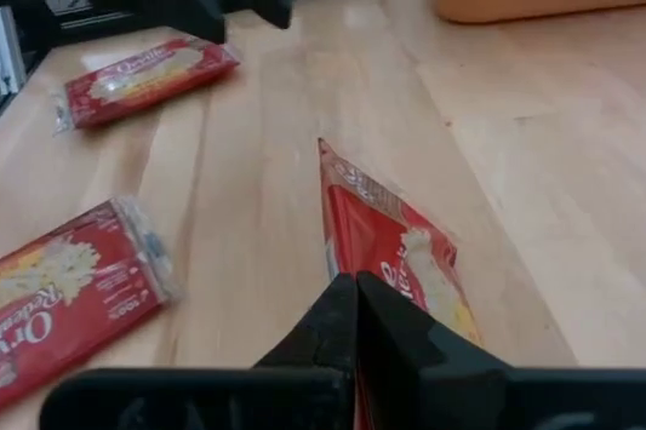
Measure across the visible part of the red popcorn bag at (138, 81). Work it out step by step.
Actual size ≈ 17.7 cm
Edge pixels: (57, 114), (229, 46)
Apparent size = sqrt((229 - 57)^2 + (114 - 46)^2) = 185 px
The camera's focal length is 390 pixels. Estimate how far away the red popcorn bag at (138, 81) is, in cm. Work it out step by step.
Depth = focal length * actual size / apparent size = 390 * 17.7 / 185 = 37.3 cm
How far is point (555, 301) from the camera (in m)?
0.19
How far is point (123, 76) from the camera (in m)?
0.38
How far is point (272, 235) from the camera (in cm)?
23.9
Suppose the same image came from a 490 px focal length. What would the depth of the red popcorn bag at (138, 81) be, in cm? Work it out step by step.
Depth = focal length * actual size / apparent size = 490 * 17.7 / 185 = 46.9 cm
